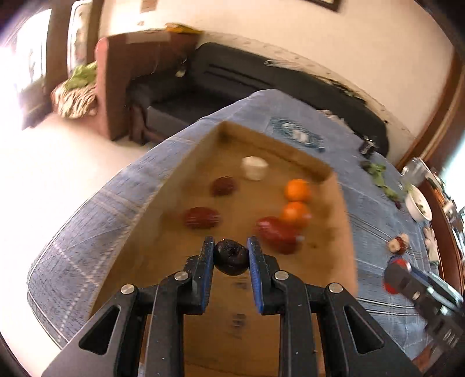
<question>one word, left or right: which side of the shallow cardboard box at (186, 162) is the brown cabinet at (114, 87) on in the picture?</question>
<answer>left</answer>
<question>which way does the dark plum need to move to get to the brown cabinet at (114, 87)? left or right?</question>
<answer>left</answer>
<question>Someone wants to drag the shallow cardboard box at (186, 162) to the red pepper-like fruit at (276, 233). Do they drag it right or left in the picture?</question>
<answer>right</answer>
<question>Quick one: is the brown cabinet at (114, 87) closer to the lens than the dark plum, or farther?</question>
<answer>farther</answer>
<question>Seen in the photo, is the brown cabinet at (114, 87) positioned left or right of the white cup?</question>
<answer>left</answer>
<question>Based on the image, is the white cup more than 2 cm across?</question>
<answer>yes</answer>
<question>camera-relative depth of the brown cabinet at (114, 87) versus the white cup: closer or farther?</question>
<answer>farther</answer>
